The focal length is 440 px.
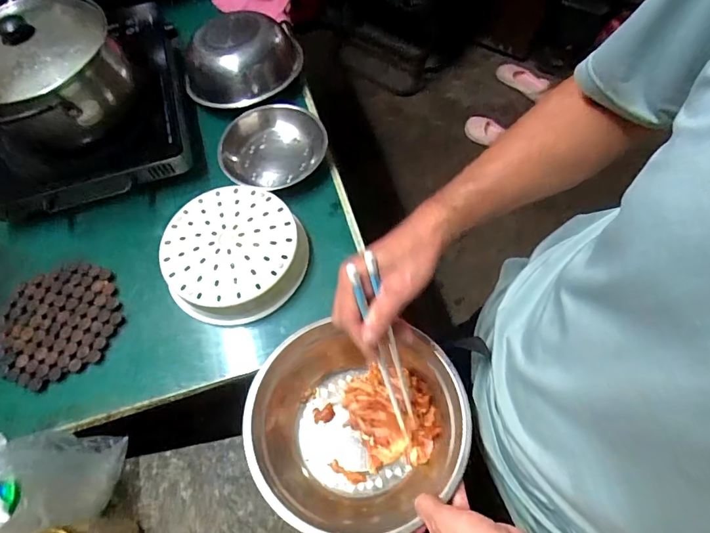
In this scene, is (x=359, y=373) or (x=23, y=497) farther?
(x=359, y=373)

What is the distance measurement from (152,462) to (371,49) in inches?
91.26

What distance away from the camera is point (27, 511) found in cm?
40.0

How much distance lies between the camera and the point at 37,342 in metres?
0.615

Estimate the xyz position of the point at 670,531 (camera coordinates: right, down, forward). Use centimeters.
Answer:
(16.6, 13.9, 23.3)

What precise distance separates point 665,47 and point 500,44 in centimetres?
210.6

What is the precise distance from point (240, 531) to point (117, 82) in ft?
2.190

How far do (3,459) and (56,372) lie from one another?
0.201 m

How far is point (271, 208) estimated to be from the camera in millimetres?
642

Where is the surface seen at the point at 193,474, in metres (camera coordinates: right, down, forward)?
(-0.202, 0.260, 0.553)

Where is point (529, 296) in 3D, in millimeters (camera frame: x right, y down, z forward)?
(164, 28, 417)

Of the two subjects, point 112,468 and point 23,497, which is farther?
point 112,468

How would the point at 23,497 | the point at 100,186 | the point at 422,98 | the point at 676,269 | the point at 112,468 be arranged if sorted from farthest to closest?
the point at 422,98, the point at 100,186, the point at 112,468, the point at 23,497, the point at 676,269

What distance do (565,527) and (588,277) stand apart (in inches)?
8.39

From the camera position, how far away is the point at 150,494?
544 millimetres

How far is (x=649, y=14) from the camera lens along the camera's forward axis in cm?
31.0

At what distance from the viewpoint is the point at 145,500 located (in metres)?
0.542

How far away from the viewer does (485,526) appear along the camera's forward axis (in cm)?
36.1

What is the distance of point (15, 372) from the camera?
0.599m

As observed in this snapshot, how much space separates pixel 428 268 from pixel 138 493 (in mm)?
461

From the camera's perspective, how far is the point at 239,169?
2.309 feet

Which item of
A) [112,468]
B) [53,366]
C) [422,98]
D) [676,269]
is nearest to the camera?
[676,269]

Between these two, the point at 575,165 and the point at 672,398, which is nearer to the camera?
the point at 672,398
